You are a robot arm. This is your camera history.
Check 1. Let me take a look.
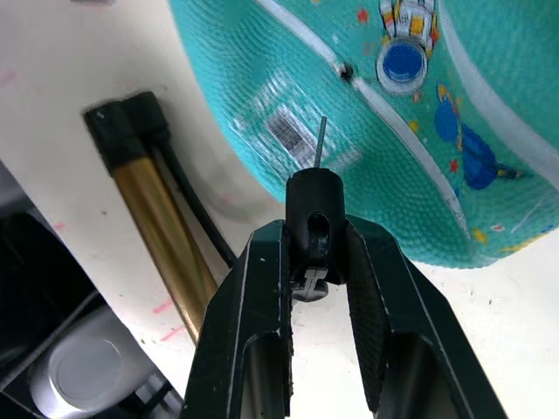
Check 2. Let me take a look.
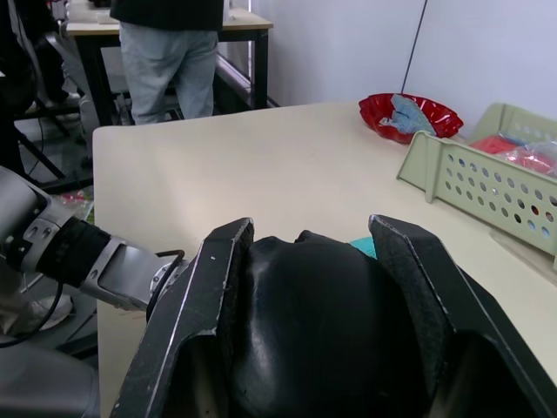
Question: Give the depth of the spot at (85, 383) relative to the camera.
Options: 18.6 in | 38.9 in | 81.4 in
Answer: 18.6 in

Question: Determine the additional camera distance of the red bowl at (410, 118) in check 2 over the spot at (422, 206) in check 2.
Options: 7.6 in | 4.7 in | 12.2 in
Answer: 7.6 in

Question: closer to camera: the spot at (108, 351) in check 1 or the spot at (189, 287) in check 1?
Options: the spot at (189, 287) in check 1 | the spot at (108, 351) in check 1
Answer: the spot at (189, 287) in check 1

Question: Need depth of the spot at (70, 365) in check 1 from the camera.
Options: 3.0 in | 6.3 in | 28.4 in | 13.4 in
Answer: 13.4 in

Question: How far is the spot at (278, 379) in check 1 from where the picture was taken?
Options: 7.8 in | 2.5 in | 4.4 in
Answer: 2.5 in

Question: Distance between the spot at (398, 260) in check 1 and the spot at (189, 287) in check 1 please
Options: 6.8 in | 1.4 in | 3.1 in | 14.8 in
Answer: 6.8 in

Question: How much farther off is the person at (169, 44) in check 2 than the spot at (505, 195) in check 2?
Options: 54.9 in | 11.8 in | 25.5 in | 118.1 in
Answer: 25.5 in

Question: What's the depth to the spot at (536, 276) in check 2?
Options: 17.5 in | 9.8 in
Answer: 17.5 in

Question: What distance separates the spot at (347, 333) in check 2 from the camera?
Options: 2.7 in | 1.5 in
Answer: 2.7 in

